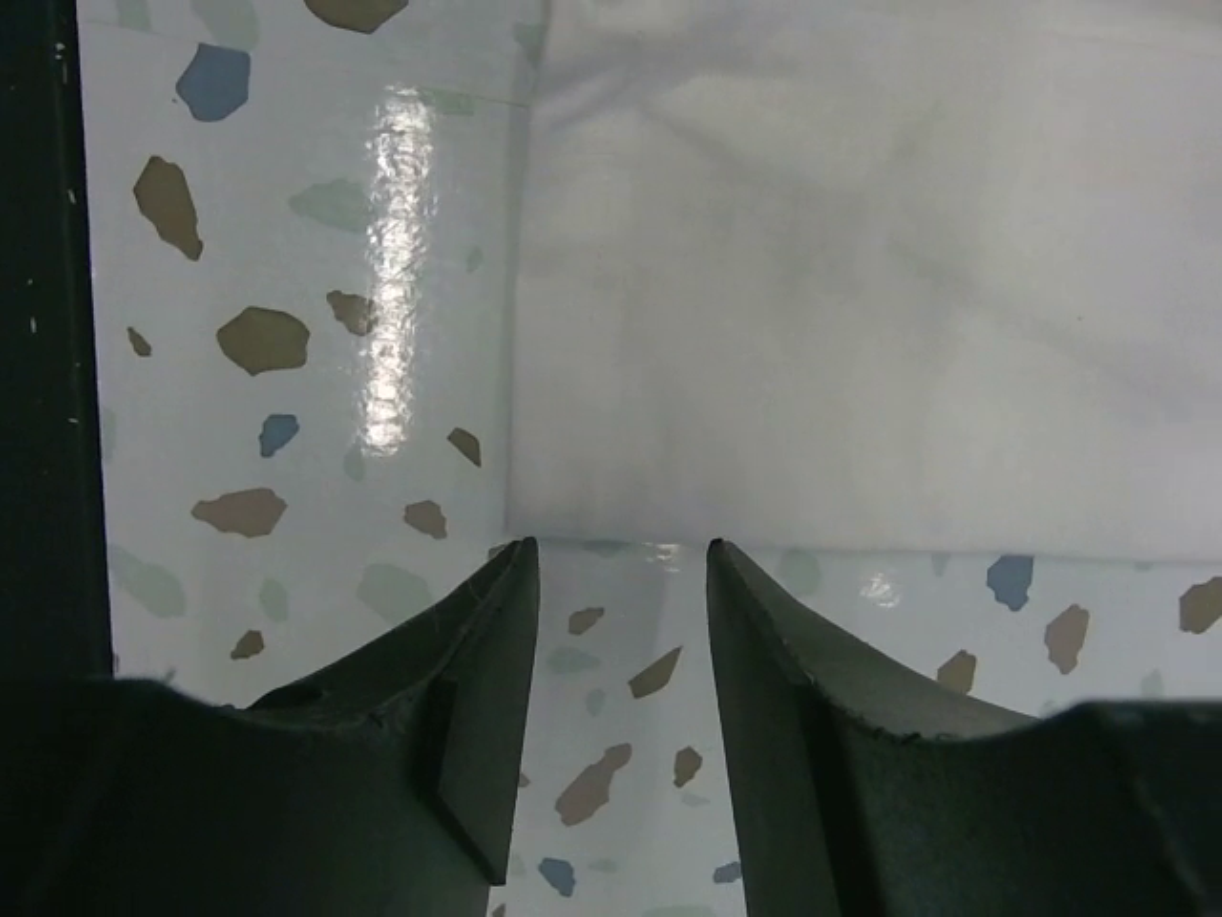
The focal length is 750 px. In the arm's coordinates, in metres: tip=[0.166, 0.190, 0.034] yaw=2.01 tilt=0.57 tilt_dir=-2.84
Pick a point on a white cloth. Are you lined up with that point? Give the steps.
White cloth: pixel (871, 272)
Going straight down, the gripper lands at: (609, 508)
Gap right in the picture ≈ 0.057 m
Gap up in the picture ≈ 0.054 m
Picture right, in the arm's axes = (cos(yaw), sin(yaw)) = (cos(2.01), sin(2.01)) = (-0.425, 0.905)
Picture up, in the arm's axes = (-sin(yaw), cos(yaw)) = (-0.905, -0.425)
Move = gap right · picture right + gap up · picture up = 0.057 · (-0.425, 0.905) + 0.054 · (-0.905, -0.425) = (-0.073, 0.029) m
New position = tip + move = (0.166, 0.190) + (-0.073, 0.029) = (0.093, 0.219) m
Length of the move = √((-0.073)² + 0.029²) = 0.079 m
Lined up (within 0.02 m)? 0.079 ≥ 0.02, so no
